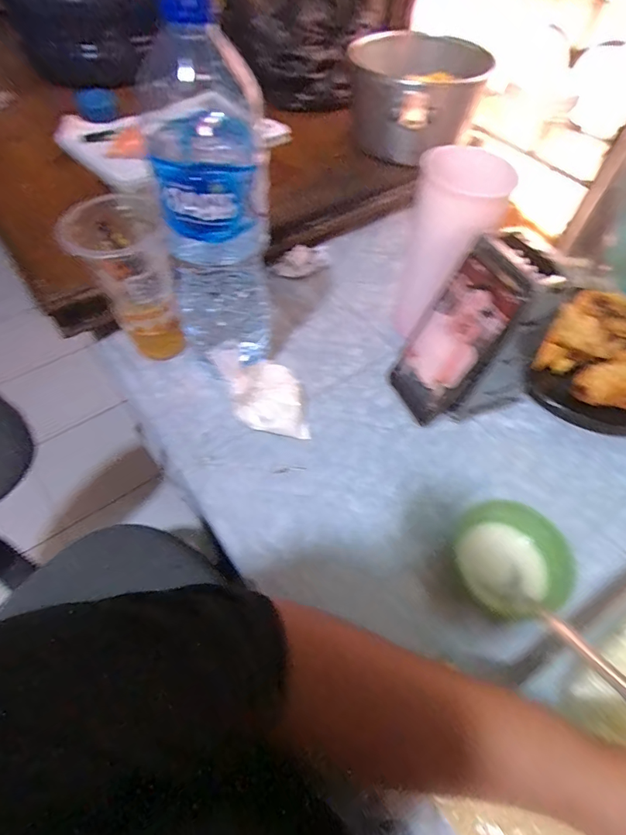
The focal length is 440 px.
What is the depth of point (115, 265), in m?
0.420
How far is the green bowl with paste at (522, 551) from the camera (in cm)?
36.5
